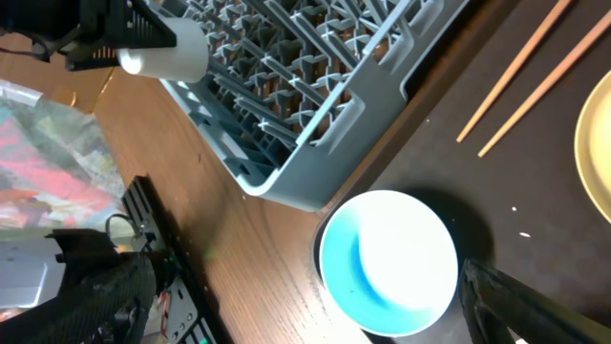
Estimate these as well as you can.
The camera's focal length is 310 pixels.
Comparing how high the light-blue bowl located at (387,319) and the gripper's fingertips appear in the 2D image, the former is lower.
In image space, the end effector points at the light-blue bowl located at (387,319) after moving down.
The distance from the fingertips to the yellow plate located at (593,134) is 26.8cm.
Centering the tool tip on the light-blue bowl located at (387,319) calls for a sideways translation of 7.3cm right.
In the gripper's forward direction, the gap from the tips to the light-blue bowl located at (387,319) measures 11.9cm.
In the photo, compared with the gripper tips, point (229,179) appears higher.
